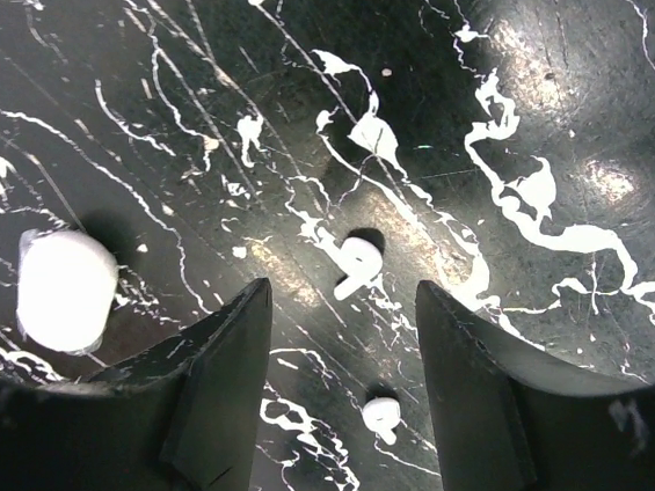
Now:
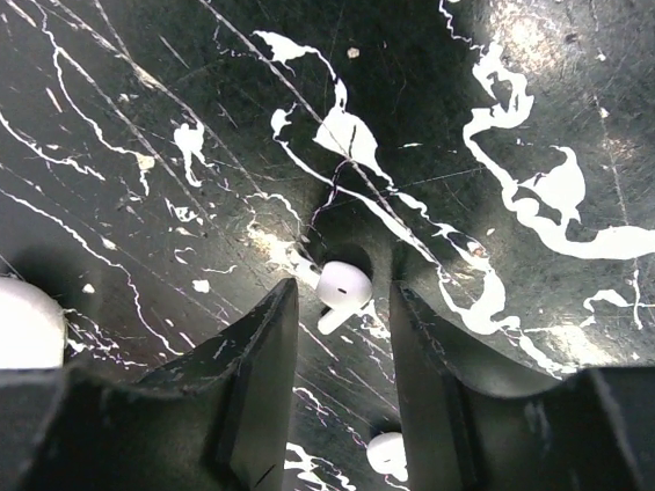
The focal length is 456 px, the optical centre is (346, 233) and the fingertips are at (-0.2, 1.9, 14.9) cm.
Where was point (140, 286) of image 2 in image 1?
[187, 249]
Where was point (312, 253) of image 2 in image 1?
[336, 229]
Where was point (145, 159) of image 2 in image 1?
[211, 141]
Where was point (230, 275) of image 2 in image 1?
[265, 243]
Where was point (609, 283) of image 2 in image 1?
[572, 272]
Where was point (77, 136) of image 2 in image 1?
[159, 118]
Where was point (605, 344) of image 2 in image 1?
[569, 326]
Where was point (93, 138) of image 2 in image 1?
[171, 121]
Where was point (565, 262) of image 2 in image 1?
[538, 251]
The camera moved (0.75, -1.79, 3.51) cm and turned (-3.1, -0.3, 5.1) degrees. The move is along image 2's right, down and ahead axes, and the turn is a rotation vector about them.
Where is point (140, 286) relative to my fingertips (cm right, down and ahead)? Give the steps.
Match in image 1: (187, 249)
Lens distortion: small
With the camera's turn undone = (187, 249) rotated by (3.1, 0.3, -5.1) degrees = (191, 238)
Shift in x = 191 - 140 = 51 px
Pixels from centre = 191 - 346 = -155 px
Depth = (focal length · move right - pixels from centre · move ahead) / shift = (456 · 0.75 - (-155) · 3.51) / 51 = (342 - (-544.05)) / 51 = 886.05 / 51 = 17.4 cm
Right of the camera = (x - centre x) · depth / focal length = (140 - 346) · 17.4 / 456 = -7.9 cm
Down from the camera = (y - centre y) · depth / focal length = (286 - 233) · 17.4 / 456 = 2.0 cm
From the fingertips = (right, down, depth) - fingertips = (-7.9, 2.0, 17.4) - (-0.2, 1.9, 14.9) = (-7.7, 0.1, 2.5) cm
Between the fingers? no
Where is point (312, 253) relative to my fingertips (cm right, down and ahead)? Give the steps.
Match in image 1: (336, 229)
Lens distortion: small
With the camera's turn undone = (336, 229) rotated by (3.1, 0.3, -5.1) degrees = (337, 205)
Shift in y = 205 - 253 = -48 px
Pixels from centre = 205 - 233 = -28 px
Depth = (focal length · move down - pixels from centre · move ahead) / shift = (456 · (-1.79) - (-28) · 3.51) / (-48) = (-816.24 - (-98.28)) / (-48) = -717.96 / (-48) = 15.0 cm
Right of the camera = (x - centre x) · depth / focal length = (312 - 346) · 15.0 / 456 = -1.1 cm
Down from the camera = (y - centre y) · depth / focal length = (253 - 233) · 15.0 / 456 = 0.7 cm
From the fingertips = (right, down, depth) - fingertips = (-1.1, 0.7, 15.0) - (-0.2, 1.9, 14.9) = (-0.9, -1.2, 0.1) cm
Between the fingers? maybe
